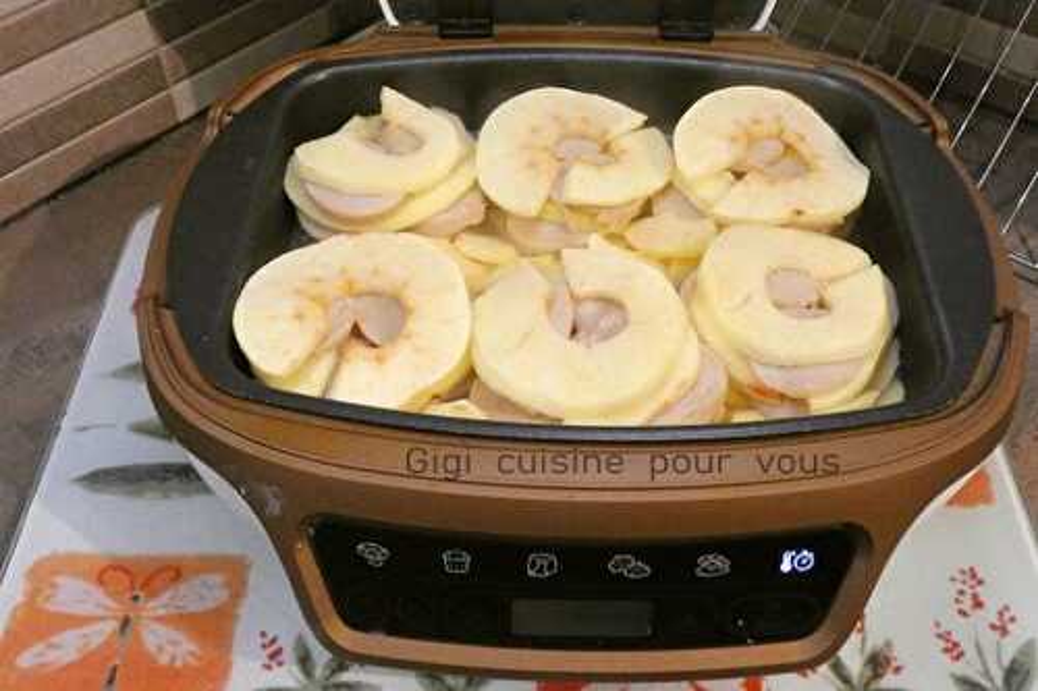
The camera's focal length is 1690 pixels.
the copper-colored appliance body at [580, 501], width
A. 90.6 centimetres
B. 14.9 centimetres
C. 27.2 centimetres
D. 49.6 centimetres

C.

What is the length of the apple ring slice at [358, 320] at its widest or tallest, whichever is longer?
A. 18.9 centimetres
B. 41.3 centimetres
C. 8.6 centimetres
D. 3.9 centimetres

C.

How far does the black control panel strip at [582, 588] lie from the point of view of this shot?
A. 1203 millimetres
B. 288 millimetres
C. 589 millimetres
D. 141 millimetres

C.

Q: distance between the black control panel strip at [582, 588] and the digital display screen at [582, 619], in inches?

0.7 inches

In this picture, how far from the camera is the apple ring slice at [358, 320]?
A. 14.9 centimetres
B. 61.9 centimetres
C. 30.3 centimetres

B.

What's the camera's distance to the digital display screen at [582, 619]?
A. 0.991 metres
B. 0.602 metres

B.

